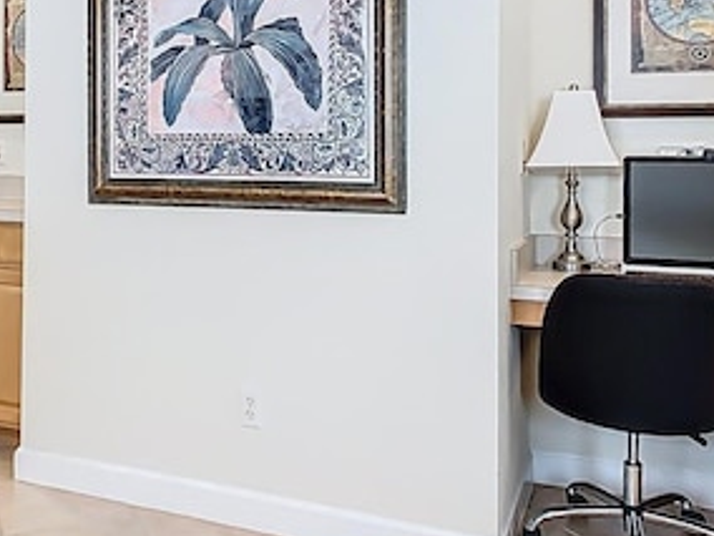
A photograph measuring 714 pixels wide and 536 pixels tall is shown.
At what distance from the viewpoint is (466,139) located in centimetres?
258

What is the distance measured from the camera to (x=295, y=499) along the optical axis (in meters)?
2.86

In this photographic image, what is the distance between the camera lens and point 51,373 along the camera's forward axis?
10.2ft

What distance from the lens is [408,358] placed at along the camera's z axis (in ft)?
8.90

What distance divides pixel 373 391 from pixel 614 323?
26.9 inches

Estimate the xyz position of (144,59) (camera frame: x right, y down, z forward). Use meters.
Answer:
(-0.69, -0.68, 2.86)

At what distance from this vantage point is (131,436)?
303 centimetres

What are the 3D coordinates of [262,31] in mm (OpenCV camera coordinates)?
(-286, -722, 2718)

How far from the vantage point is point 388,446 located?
2.75 m

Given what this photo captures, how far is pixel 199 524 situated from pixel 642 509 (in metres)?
1.28

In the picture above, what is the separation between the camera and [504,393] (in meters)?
2.70

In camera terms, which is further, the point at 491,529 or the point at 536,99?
the point at 536,99

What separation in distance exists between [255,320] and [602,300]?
99 cm

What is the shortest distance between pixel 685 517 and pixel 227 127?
1.82m

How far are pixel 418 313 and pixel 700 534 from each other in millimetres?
1125

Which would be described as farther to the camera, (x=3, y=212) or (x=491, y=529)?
(x=3, y=212)

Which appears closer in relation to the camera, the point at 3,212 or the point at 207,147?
the point at 207,147

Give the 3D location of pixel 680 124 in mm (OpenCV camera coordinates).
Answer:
(1075, -499, 3283)

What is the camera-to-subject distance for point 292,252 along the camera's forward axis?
2.79 metres

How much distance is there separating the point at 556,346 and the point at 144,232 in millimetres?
1299

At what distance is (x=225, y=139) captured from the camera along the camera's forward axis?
2799 millimetres
